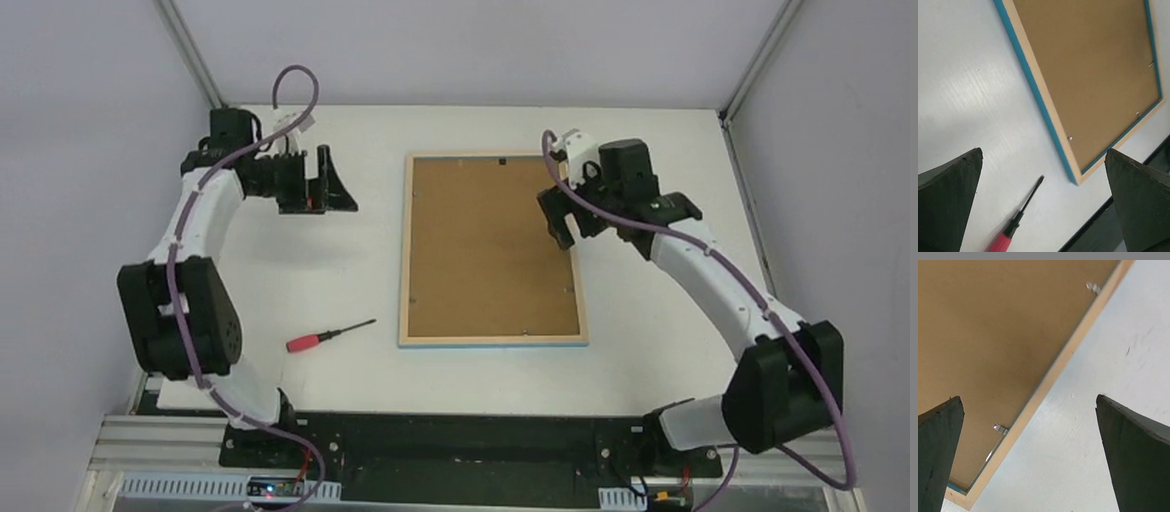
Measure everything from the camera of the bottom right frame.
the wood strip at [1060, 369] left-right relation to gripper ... Right
